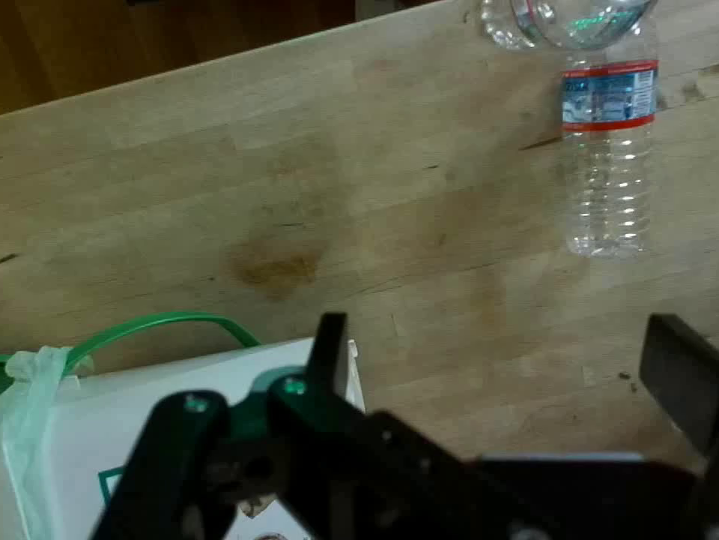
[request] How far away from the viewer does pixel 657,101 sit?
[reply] 41.1 cm.
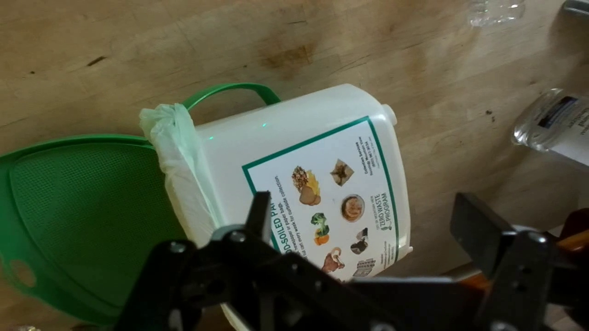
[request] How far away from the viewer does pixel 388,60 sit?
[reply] 45.2 cm.
